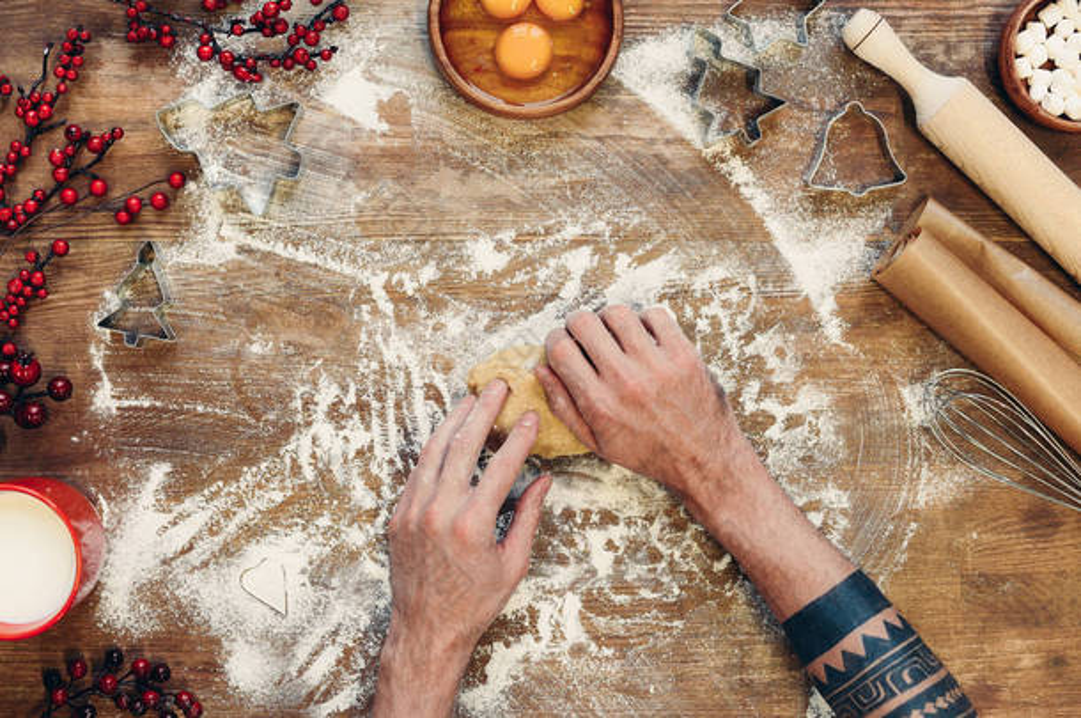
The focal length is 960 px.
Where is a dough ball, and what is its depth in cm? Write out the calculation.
Location: (525, 399)
Opposite edges: (493, 355), (566, 454)
Apparent size = √((566 − 493)² + (454 − 355)²) = 123 px
Physical size ≈ 7.5 cm
Distance = focal length × physical size ÷ apparent size = 960 × 7.5 ÷ 123 = 58.5 cm
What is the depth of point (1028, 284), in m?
0.589
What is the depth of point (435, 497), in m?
0.561
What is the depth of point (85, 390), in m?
0.614
